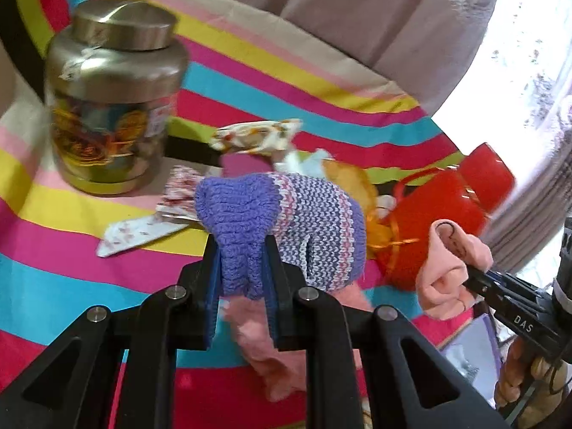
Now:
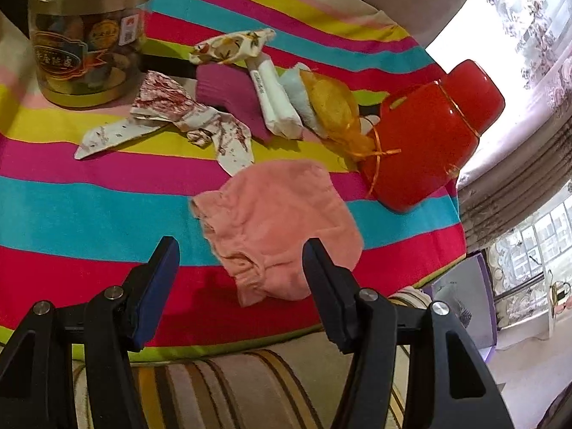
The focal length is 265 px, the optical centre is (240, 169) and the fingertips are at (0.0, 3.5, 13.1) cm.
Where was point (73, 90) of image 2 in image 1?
[93, 176]
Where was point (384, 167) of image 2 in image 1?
[402, 257]
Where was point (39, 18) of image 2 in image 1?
[59, 96]
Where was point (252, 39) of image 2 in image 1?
[279, 131]
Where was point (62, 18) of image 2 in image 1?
[86, 103]
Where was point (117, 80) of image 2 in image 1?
[140, 169]
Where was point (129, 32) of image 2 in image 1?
[157, 124]
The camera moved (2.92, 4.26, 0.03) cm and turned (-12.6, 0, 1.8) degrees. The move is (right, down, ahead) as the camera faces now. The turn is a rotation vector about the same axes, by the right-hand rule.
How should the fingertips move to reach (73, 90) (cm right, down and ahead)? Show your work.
Match in image 1: (93, 176)
Lens distortion: too large to triangulate
Depth by eye ~ 21.8 cm
Right of the camera ~ -16.8 cm
Down from the camera ~ -8.0 cm
From the fingertips = (right, down, depth) - fingertips = (-16.8, -8.0, 21.8) - (0.0, 3.5, 13.1) = (-16.8, -11.5, 8.7) cm
Between the fingers? no
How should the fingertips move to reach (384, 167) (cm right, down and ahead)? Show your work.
Match in image 1: (402, 257)
Lens distortion: too large to triangulate
Depth by eye ~ 30.1 cm
Right of the camera ~ 18.4 cm
Down from the camera ~ -0.3 cm
From the fingertips = (right, down, depth) - fingertips = (18.4, -0.3, 30.1) - (0.0, 3.5, 13.1) = (18.4, -3.8, 17.0) cm
Between the fingers? no
